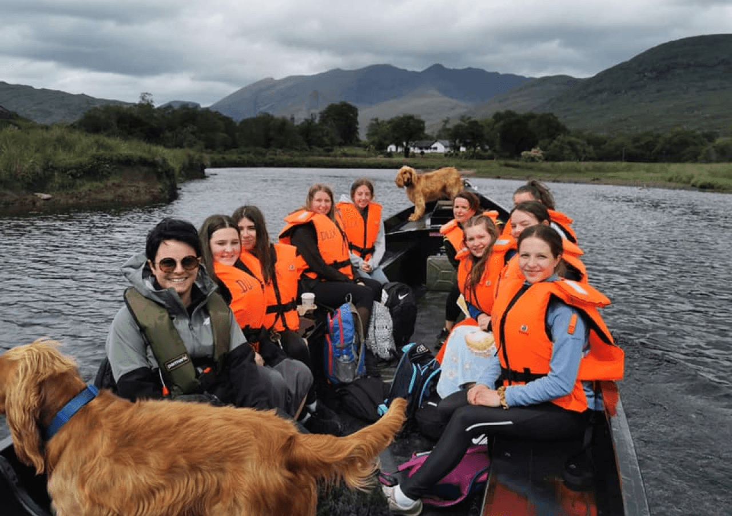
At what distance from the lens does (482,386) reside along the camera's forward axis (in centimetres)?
310

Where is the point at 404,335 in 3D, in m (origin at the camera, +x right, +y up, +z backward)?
(0.44, -0.88, -5.96)

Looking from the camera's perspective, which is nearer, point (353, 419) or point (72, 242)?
point (353, 419)

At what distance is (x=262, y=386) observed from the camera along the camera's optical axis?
2.97 m

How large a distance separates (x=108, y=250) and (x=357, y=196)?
1017 cm

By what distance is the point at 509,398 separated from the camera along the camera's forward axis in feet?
9.60

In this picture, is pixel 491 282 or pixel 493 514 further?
pixel 491 282

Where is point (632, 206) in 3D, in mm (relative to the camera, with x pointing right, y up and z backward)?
(14485, 2795, -28219)

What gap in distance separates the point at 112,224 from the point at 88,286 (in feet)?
26.1

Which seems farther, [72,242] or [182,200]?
[182,200]

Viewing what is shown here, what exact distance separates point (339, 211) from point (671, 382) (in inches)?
198

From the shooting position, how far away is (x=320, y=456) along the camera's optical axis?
185 centimetres

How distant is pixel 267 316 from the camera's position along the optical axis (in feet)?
13.4

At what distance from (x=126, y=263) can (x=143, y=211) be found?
67.9 ft

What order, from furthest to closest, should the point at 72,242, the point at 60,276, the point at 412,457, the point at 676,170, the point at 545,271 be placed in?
the point at 676,170, the point at 72,242, the point at 60,276, the point at 412,457, the point at 545,271

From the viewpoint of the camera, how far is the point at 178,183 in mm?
36500

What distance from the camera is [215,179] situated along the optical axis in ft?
144

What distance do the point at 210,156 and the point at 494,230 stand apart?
73.9m

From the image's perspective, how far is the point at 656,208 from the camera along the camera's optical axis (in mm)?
26812

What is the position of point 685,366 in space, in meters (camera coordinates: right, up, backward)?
(4.61, -1.56, -7.50)

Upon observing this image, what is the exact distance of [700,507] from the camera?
4.50 meters

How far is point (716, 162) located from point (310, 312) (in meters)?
77.1

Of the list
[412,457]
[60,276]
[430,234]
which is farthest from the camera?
[60,276]
